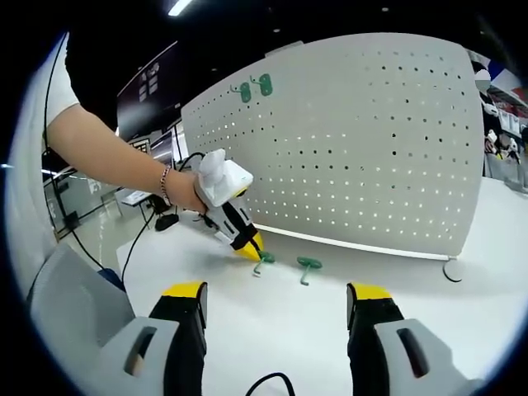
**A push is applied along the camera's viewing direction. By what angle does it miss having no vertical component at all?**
About 19 degrees.

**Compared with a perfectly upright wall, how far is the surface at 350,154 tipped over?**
About 0 degrees.

